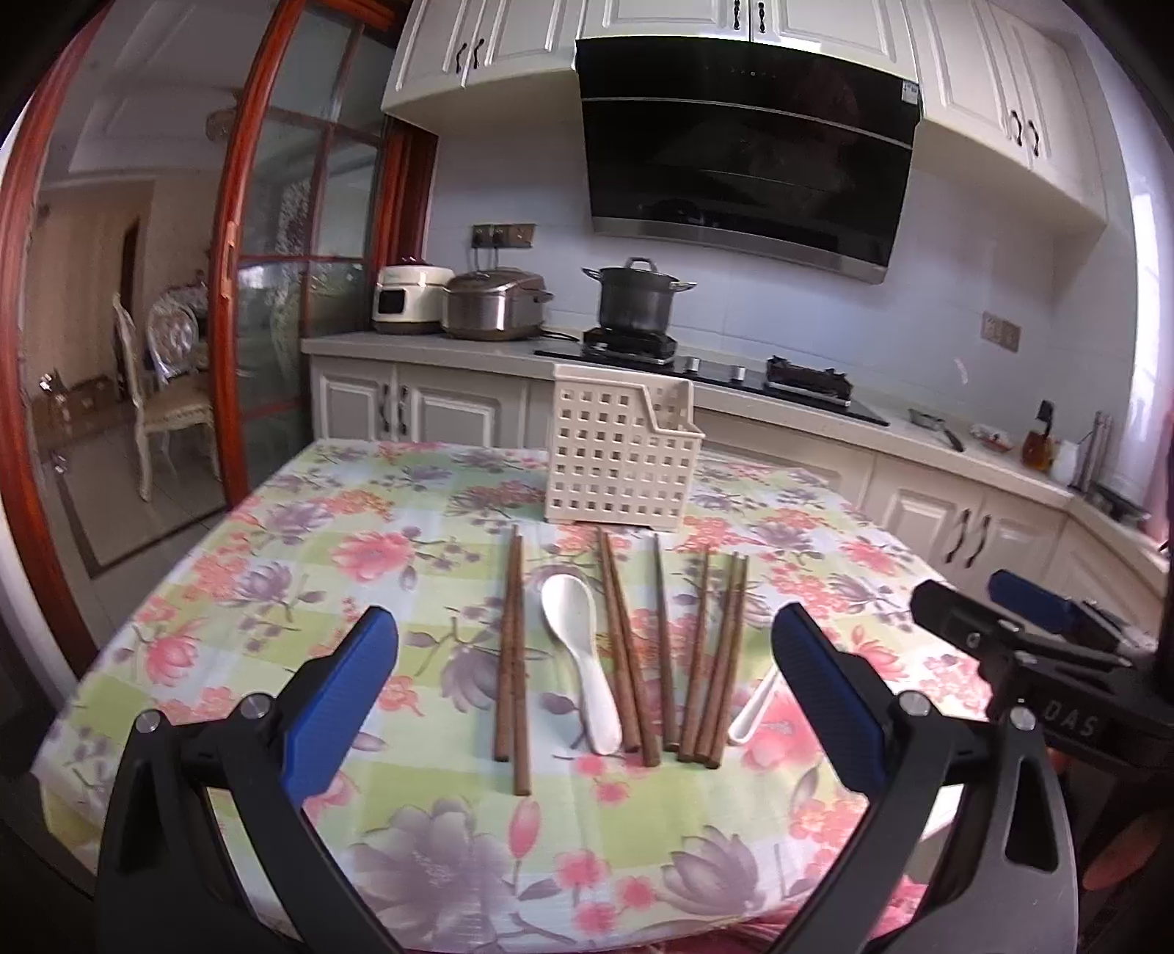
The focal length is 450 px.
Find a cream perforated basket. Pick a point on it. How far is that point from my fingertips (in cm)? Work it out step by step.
Where the fingertips would meet: at (584, 601), depth ≈ 13.1 cm
Cream perforated basket: at (625, 439), depth ≈ 42.1 cm
Ahead = object depth - fingertip depth = 42.1 - 13.1 = 29.0 cm
Right of the fingertips ≈ 3.8 cm
Down from the fingertips ≈ -7.6 cm
Total distance = sqrt(ahead^2 + right^2 + down^2) = sqrt(29.0^2 + 3.8^2 + (-7.6)^2) = 30.2 cm
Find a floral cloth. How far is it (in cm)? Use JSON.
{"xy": [617, 853], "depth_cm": 15.7}
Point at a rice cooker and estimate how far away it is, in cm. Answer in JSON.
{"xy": [409, 289], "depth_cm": 122.3}
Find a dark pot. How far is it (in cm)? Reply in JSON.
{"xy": [633, 296], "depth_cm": 103.0}
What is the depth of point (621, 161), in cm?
104.7
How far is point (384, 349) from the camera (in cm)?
104.6
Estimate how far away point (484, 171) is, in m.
1.372
